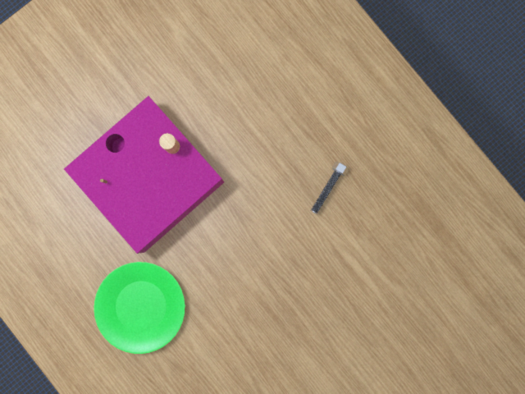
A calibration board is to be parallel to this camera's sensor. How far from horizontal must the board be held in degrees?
4
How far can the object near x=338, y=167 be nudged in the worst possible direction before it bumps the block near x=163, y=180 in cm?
16.7
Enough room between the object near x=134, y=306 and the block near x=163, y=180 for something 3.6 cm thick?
No
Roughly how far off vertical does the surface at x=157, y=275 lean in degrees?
68
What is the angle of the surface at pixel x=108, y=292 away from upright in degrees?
68
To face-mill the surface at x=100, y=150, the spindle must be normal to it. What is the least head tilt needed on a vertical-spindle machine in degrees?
0
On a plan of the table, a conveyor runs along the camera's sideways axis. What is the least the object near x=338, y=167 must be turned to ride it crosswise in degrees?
31
